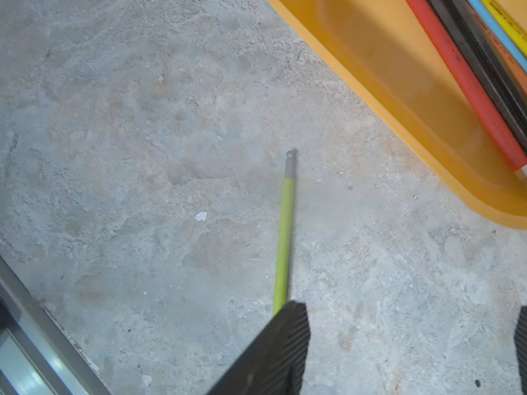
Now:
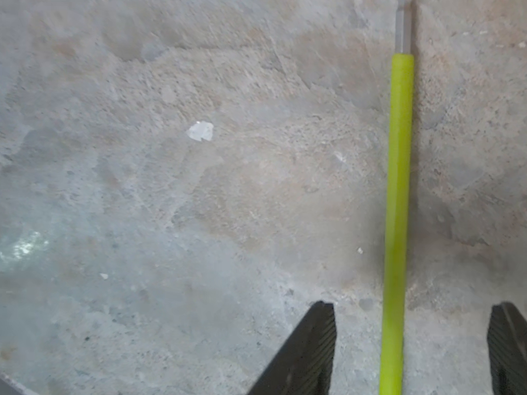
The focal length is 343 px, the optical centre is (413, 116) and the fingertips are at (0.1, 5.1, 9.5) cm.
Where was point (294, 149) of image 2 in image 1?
[240, 224]
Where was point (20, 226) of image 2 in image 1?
[111, 266]
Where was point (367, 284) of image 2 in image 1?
[269, 295]
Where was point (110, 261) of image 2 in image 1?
[149, 285]
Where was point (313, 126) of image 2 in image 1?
[250, 212]
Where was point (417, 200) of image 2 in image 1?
[295, 249]
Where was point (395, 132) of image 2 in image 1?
[284, 214]
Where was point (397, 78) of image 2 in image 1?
[286, 189]
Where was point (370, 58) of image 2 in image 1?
[277, 180]
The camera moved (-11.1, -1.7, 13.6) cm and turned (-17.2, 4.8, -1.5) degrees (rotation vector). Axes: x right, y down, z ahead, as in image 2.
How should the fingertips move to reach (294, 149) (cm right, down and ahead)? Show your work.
In image 1: (240, 224)
Lens distortion: small
Corrected for the turn = (240, 224) rotated by (17.2, -4.8, 1.5) degrees = (210, 115)
Parallax in x = 210 - 294 = -84 px
Pixels from centre = 210 - 413 = -203 px
Depth = (focal length * move right - pixels from centre * move ahead) / parallax = (343 * (-11.1) - (-203) * 13.6) / (-84) = (-3807.3 - (-2760.8)) / (-84) = -1046.5 / (-84) = 12.5 cm
Right of the camera = (x - centre x) * depth / focal length = (294 - 413) * 12.5 / 343 = -4.3 cm
Down from the camera = (y - centre y) * depth / focal length = (149 - 116) * 12.5 / 343 = 1.2 cm
From the fingertips = (right, down, depth) - fingertips = (-4.3, 1.2, 12.5) - (0.1, 5.1, 9.5) = (-4.4, -3.9, 3.0) cm
Between the fingers? no
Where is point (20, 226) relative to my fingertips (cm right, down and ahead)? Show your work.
In image 1: (111, 266)
Lens distortion: small, but non-square pixels can throw off triangulation
Estimated depth ≈ 13.0 cm
Right of the camera ≈ -15.0 cm
Down from the camera ≈ 3.9 cm
From the fingertips = (right, down, depth) - fingertips = (-15.0, 3.9, 13.0) - (0.1, 5.1, 9.5) = (-15.1, -1.2, 3.5) cm
Between the fingers? no
